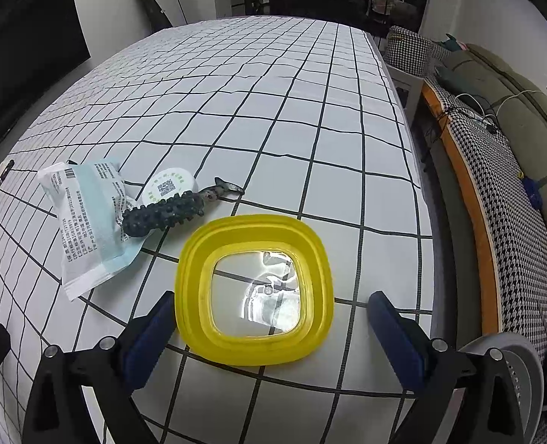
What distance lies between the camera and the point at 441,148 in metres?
0.932

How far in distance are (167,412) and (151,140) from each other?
0.211m

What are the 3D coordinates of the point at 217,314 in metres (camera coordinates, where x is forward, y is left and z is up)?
(0.109, 0.028, -0.047)

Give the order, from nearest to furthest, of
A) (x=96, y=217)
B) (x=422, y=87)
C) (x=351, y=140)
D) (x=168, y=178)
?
(x=96, y=217) → (x=168, y=178) → (x=351, y=140) → (x=422, y=87)

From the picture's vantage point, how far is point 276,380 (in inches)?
3.59

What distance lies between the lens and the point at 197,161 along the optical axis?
16.6 cm

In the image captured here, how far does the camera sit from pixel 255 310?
0.110m

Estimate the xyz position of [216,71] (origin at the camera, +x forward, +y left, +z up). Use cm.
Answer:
(26.5, 7.8, 21.0)

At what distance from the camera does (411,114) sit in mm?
1125

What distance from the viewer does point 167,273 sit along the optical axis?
0.120m

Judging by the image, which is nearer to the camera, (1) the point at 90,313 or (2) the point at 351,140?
(1) the point at 90,313

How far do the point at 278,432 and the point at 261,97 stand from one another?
0.268m

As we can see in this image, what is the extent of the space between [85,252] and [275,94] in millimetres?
221

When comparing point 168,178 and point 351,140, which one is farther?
point 351,140

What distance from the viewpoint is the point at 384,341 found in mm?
82

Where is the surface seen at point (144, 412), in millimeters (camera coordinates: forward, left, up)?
(77, 70, -99)

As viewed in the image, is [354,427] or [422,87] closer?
[354,427]

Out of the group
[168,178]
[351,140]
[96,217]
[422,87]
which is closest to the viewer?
[96,217]

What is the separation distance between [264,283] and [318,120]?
0.151 meters

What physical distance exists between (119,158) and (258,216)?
15.6 cm

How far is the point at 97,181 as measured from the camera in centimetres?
11.6

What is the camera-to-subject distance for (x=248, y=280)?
4.66 inches

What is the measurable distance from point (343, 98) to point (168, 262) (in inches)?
9.04
